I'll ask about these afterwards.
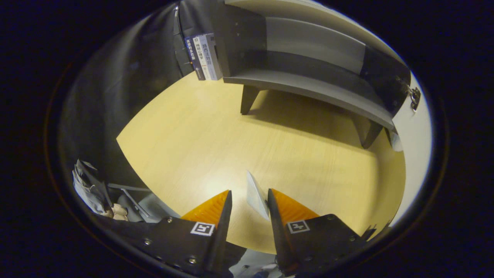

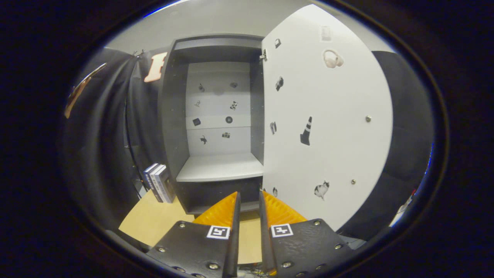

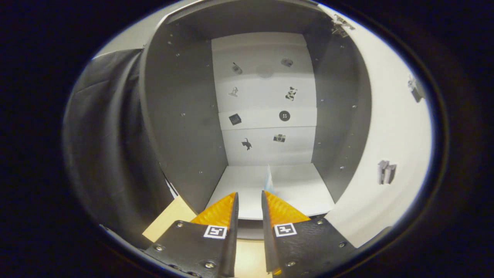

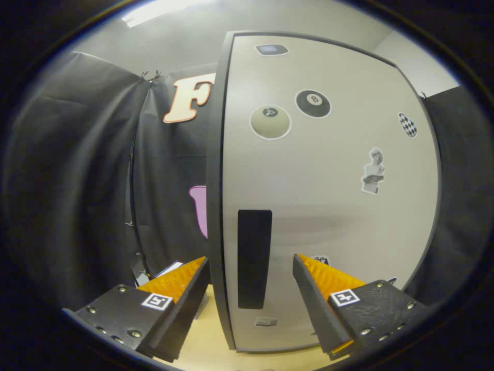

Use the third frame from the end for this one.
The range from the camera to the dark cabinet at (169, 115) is 0.375 m.
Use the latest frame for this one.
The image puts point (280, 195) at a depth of 0.166 m.
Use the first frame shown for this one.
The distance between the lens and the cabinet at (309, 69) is 0.207 m.
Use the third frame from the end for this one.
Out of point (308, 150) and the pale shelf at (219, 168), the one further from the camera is the pale shelf at (219, 168).
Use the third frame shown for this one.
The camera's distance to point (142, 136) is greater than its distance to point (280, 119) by 0.200 m.
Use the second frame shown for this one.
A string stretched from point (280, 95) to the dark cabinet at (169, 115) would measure 0.370 m.
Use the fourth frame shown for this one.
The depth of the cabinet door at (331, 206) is 0.163 m.
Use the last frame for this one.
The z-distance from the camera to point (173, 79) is 0.656 m.
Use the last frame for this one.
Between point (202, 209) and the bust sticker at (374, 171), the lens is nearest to the bust sticker at (374, 171).
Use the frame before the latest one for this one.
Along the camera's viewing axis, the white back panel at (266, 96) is 0.401 m out.
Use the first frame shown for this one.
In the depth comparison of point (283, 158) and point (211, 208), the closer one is point (211, 208).
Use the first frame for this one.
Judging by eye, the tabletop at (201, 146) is 0.262 m from the camera.
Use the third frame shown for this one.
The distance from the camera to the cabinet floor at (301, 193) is 0.314 m.
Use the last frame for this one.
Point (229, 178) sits 0.169 m from the camera.
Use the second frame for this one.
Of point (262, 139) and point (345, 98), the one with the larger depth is point (262, 139).
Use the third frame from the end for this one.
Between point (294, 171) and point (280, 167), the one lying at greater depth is point (280, 167).
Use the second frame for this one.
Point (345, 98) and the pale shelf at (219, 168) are 0.495 m apart.
